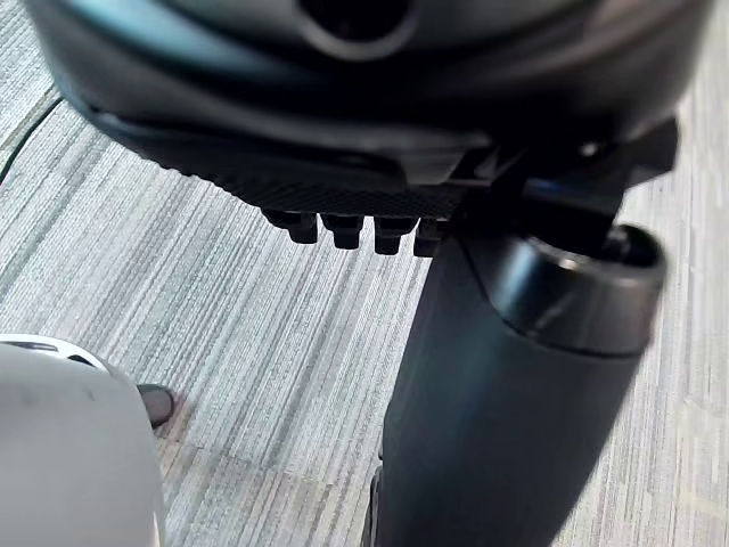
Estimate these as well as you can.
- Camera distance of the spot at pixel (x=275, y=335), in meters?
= 0.55
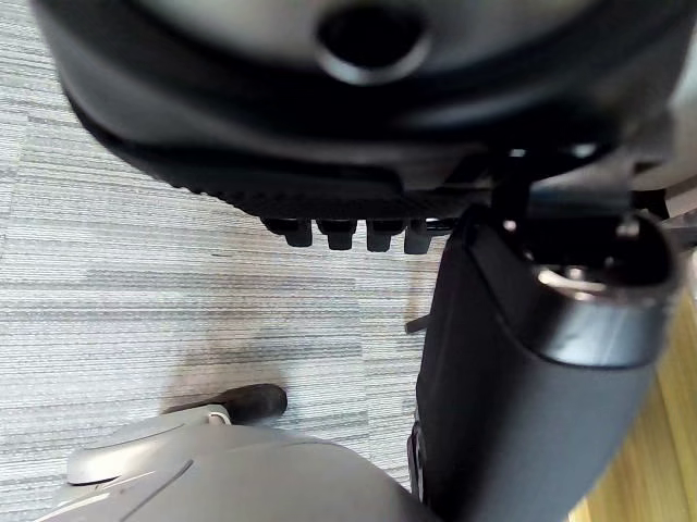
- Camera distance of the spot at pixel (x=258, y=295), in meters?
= 0.56
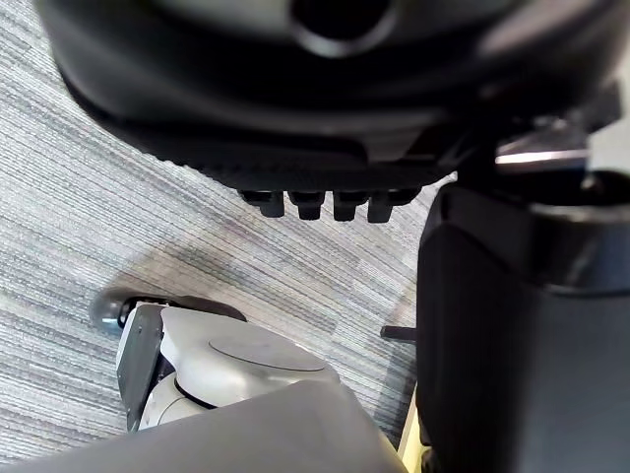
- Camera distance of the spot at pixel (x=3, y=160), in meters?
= 0.33
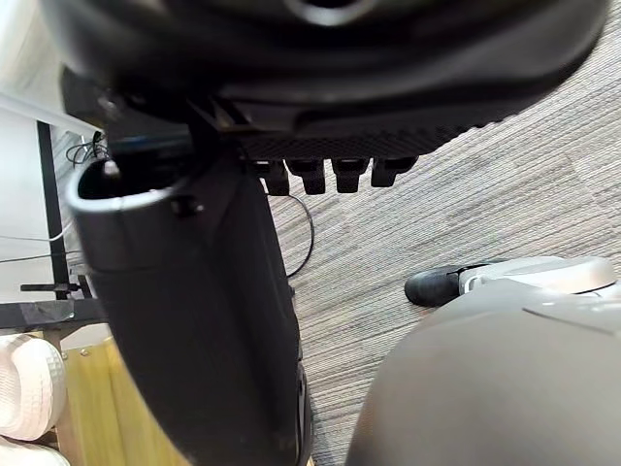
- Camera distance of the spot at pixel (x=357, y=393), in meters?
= 0.59
